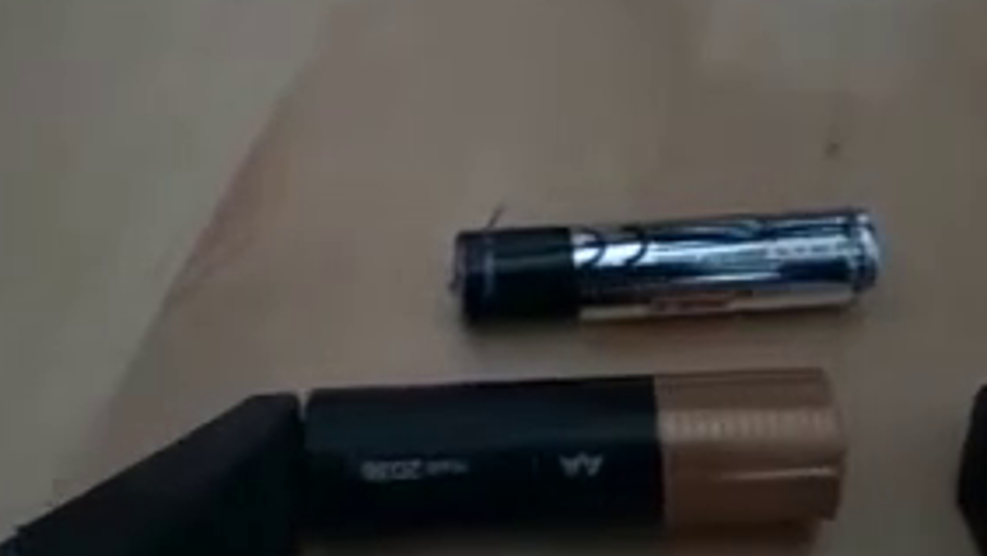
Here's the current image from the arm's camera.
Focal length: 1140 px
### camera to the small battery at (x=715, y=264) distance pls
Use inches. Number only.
4.4

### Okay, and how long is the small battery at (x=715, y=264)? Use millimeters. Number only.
42

